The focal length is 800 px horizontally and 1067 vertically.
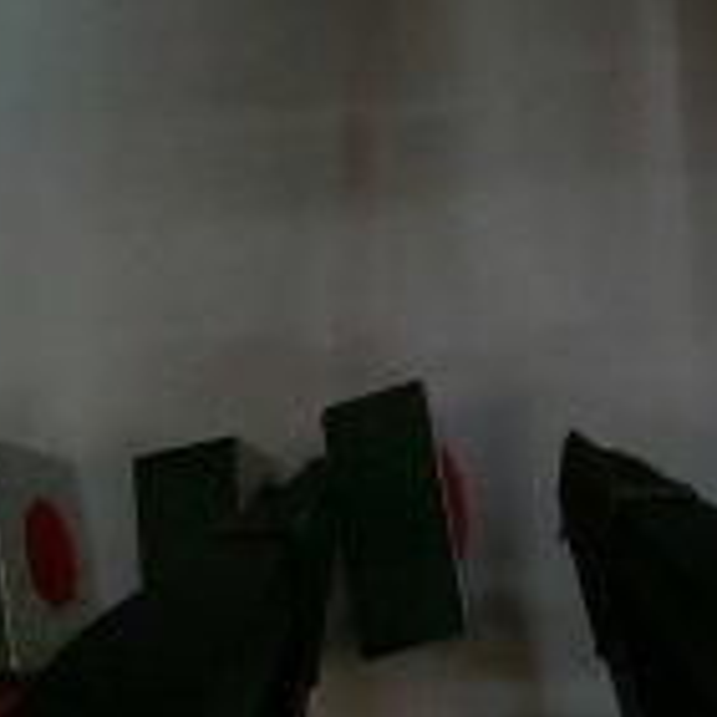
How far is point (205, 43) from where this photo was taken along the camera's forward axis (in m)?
0.20

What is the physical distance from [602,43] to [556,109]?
1.6 cm

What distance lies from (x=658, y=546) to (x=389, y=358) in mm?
87

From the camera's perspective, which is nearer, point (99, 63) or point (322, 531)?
point (322, 531)

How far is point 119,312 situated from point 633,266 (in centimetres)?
11.9

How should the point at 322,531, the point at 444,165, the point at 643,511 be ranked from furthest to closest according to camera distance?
1. the point at 444,165
2. the point at 322,531
3. the point at 643,511

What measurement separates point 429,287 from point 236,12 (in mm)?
71

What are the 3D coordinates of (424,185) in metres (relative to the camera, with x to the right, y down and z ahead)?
(0.015, -0.030, 0.184)

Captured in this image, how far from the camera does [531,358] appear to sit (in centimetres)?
17.3

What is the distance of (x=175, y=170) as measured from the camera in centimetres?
19.5

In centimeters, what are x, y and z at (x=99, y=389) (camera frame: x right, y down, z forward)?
(-6.0, 0.5, 18.9)

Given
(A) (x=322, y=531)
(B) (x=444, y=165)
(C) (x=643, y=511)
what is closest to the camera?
(C) (x=643, y=511)

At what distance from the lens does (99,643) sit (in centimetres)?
8.7

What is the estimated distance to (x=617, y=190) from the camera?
0.579 ft

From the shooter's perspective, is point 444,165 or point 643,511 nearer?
point 643,511

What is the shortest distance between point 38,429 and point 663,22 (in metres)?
0.16

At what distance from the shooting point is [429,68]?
18.8cm

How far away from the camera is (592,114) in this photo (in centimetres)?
18.0

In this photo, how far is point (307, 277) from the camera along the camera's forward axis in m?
0.18

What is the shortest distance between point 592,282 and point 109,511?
116 millimetres

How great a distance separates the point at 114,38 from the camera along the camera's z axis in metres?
0.20

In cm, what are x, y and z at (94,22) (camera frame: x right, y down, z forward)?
(-6.6, -6.3, 20.6)

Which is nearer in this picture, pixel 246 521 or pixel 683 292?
pixel 246 521
